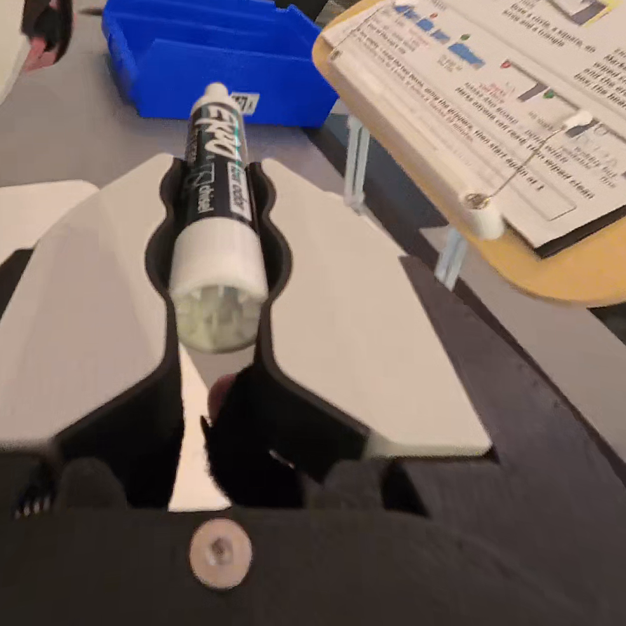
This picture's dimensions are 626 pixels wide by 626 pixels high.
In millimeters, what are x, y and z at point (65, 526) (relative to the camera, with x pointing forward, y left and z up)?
(54, 25, -21)

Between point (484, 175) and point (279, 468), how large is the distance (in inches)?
8.85

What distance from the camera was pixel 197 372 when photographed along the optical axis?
376 millimetres

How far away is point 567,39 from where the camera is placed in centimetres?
36.0

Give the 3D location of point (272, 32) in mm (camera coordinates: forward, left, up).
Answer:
(739, 58, 441)

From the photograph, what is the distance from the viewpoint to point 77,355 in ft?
0.238

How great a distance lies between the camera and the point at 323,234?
101 millimetres

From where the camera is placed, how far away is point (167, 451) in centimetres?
33.0

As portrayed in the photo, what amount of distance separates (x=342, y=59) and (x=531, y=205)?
0.629 feet

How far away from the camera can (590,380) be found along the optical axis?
549 mm

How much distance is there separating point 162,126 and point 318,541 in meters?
0.586

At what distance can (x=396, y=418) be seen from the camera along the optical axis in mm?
74

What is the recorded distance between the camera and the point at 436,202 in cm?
35.4

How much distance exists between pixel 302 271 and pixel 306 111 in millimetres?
625

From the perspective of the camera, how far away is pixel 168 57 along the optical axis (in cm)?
49.4

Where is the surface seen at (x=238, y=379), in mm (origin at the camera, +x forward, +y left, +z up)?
(347, 51, -40)
